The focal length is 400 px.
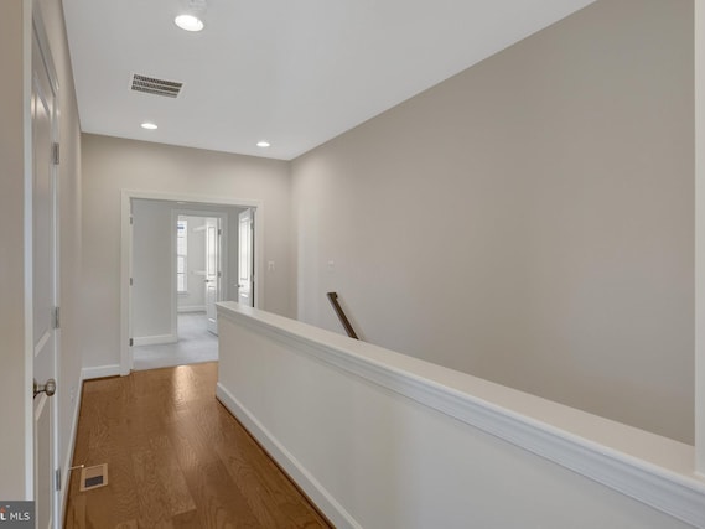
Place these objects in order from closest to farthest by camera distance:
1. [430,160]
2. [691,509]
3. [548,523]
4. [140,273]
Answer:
[691,509]
[548,523]
[430,160]
[140,273]

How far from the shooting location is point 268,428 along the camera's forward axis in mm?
2678

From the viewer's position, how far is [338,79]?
3.09 metres

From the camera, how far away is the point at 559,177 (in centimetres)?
231

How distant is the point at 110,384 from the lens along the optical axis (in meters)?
4.14

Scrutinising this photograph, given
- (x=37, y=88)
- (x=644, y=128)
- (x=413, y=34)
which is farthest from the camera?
(x=413, y=34)

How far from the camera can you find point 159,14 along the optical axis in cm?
225

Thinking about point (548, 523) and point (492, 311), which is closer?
point (548, 523)

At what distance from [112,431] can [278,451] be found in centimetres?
145

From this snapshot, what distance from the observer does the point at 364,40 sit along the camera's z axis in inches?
99.6

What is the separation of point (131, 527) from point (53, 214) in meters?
1.54

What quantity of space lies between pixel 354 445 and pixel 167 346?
5079 millimetres

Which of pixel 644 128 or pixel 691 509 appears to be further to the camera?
pixel 644 128

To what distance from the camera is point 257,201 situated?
206 inches

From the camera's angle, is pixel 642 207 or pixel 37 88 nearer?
pixel 37 88

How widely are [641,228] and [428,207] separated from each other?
1528 mm

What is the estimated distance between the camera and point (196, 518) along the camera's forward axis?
2008mm

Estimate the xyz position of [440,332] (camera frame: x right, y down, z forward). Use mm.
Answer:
(676, 525, 3112)

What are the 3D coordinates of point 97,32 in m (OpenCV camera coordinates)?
(-1.56, -1.41, 2.43)

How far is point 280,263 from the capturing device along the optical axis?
544cm

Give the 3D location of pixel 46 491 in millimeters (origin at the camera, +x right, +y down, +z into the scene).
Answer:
(-1157, 856, 1500)

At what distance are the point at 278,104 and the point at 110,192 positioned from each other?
2243 mm

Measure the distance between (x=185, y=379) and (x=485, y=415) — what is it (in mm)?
3951
